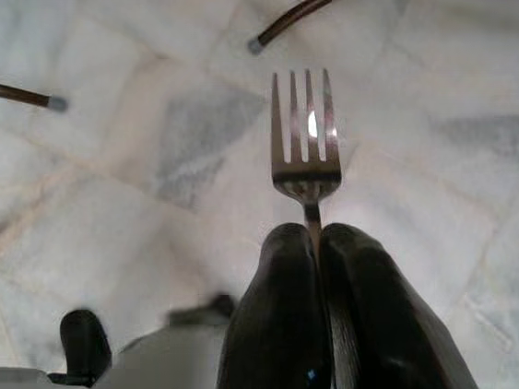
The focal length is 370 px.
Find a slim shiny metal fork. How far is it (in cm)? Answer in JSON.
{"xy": [308, 182], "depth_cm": 11.9}
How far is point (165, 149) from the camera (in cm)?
68.0
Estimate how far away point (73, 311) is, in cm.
65.1
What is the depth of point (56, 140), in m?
0.694
